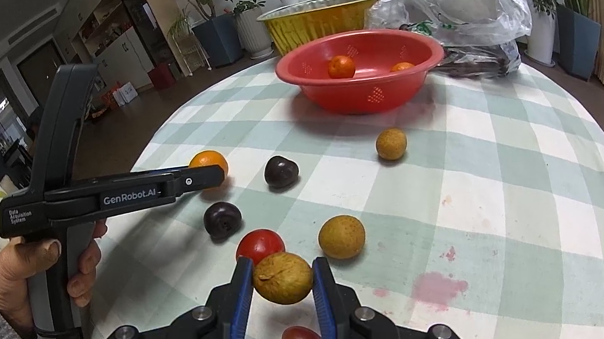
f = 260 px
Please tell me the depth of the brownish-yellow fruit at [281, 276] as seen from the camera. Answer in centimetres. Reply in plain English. 11 centimeters or so.
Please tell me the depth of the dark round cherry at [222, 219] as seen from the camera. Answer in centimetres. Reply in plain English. 19 centimeters or so.
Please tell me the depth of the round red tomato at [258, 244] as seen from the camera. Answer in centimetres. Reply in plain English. 16 centimeters or so.
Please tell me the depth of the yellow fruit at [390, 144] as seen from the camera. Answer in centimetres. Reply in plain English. 19 centimeters or so.
